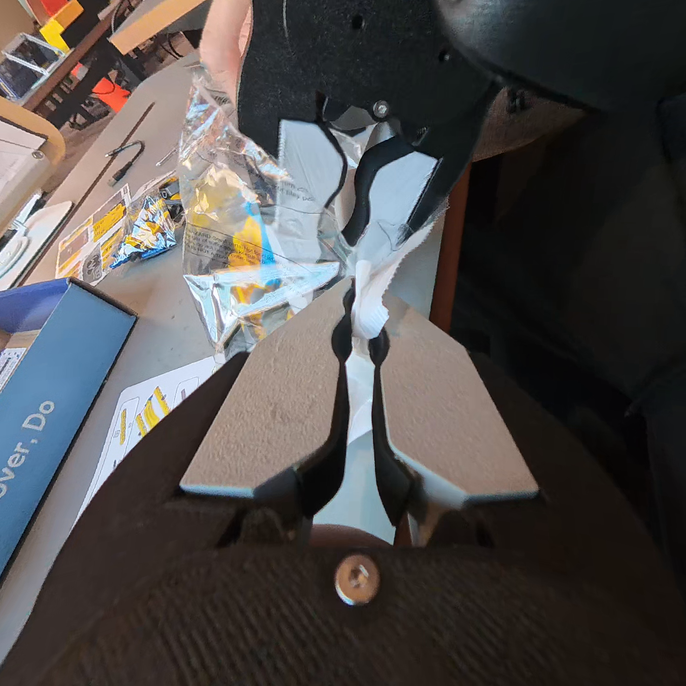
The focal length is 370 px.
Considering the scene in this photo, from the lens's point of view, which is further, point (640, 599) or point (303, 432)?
point (303, 432)

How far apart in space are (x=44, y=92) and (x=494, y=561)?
219.9 centimetres

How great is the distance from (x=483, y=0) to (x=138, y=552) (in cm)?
9.1

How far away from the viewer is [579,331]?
0.905ft

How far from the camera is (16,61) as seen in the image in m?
1.545

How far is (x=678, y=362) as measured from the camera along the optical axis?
0.703ft

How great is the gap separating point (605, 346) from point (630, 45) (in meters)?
0.264

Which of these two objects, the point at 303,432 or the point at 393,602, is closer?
the point at 393,602

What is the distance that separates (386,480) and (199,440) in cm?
3.8

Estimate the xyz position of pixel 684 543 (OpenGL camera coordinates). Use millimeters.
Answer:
(177, -103, -192)

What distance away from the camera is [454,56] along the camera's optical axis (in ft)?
0.366

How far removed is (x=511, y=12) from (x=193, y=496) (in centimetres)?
8.5

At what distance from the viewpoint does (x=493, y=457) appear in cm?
7.0

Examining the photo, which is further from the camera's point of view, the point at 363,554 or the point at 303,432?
the point at 303,432

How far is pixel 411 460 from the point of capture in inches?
2.76

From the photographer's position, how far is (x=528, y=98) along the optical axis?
1171 mm

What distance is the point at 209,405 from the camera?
0.274 ft

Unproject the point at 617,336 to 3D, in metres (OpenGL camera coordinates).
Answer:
(0.189, 0.005, -0.248)

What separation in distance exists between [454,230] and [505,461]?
171mm

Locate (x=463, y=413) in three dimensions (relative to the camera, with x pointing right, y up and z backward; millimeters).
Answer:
(26, -15, -79)

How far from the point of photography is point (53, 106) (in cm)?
165.6
